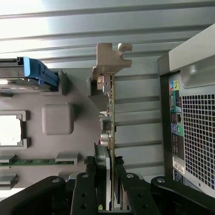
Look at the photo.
Question: From this vantage point, how far off is point (80, 62)?
Answer: Around 307 millimeters.

Question: In this picture, how far from the camera is point (61, 50)?
Answer: Around 304 millimeters.

Question: Report the depth value at point (13, 149).
Answer: Around 283 millimeters.

Question: What is the depth value of point (29, 62)?
Answer: Around 140 millimeters.

Question: How far away does point (213, 193) sit from the point where this was shot?
Answer: Around 213 millimeters.

Question: Identify whichever of point (169, 35) and point (200, 129) lies farther from the camera.
Answer: Point (169, 35).

